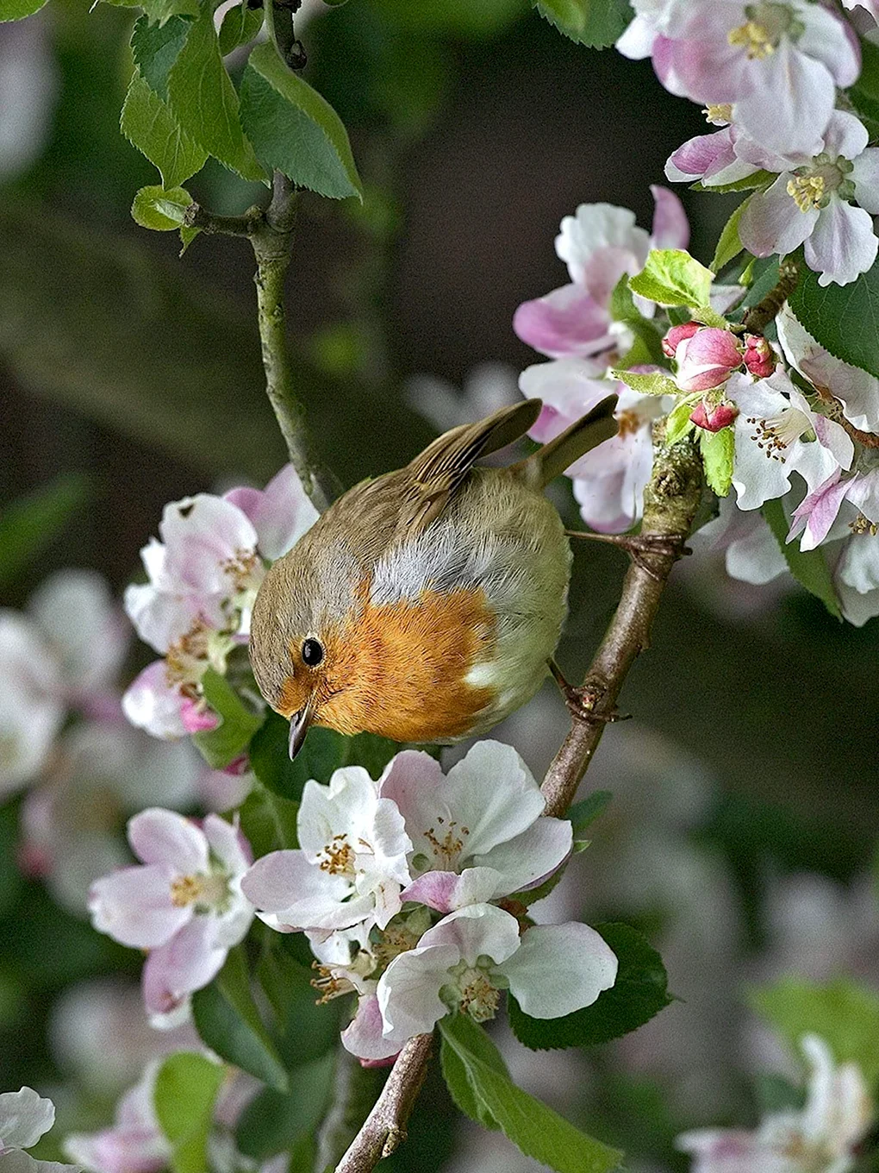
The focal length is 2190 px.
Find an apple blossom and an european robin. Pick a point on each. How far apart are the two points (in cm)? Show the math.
Apple blossom: at (483, 975), depth: about 46.1 cm
European robin: at (426, 592), depth: about 53.4 cm
Offset in the image plane: about 8.1 cm
Depth offset = 53.4 - 46.1 = 7.3 cm
Straight-line distance = sqrt(offset in the image plane^2 + depth offset^2) = sqrt(8.1^2 + 7.3^2) = 10.9 cm
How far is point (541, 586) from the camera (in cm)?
53.0
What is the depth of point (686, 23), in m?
0.402
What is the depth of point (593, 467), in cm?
53.5
